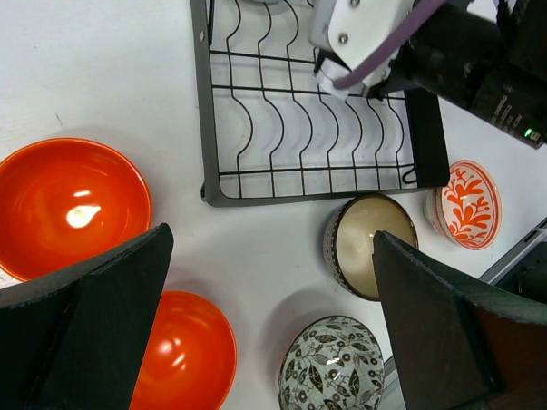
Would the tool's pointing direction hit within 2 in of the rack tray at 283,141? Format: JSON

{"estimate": false}

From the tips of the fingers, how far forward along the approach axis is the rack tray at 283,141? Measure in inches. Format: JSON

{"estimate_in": 8.3}

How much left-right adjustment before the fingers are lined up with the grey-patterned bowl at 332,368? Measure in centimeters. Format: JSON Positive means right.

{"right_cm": 5.6}

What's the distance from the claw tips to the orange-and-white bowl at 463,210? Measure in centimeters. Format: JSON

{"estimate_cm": 43.1}

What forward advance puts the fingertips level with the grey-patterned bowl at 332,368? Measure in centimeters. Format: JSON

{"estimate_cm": 1.7}

